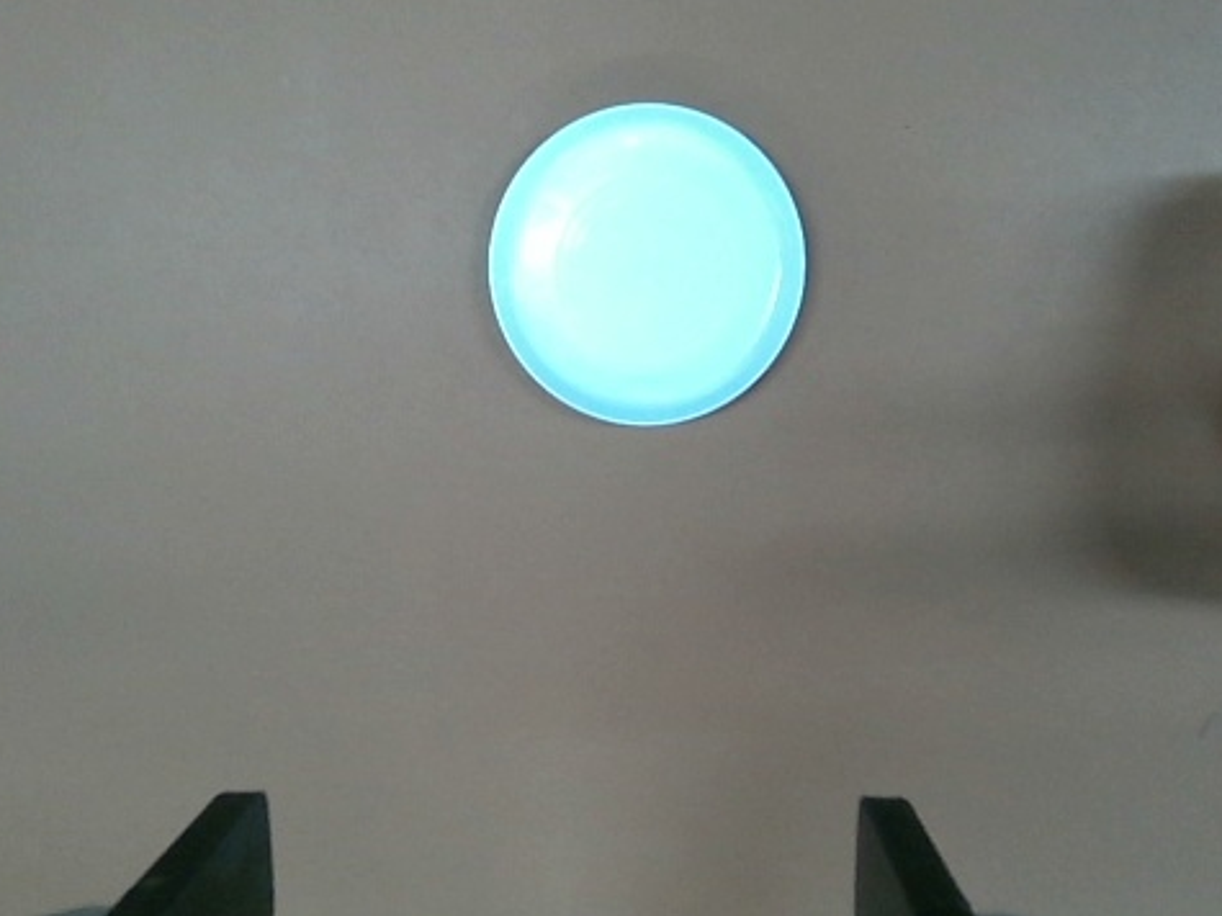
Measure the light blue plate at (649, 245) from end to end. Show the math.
Real size ≈ 18.6 cm
Edge pixels: (647, 104), (647, 423)
Size in the image = 423 - 104 = 319 px
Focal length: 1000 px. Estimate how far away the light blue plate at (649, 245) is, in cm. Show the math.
Depth = focal length · real size / size in the image = 1000 · 18.6 / 319 = 58.3 cm
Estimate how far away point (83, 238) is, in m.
0.62
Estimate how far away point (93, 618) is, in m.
0.66
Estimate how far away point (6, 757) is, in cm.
68.3
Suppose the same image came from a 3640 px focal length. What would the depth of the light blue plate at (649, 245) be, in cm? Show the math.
Depth = focal length · real size / size in the image = 3640 · 18.6 / 319 = 212.2 cm
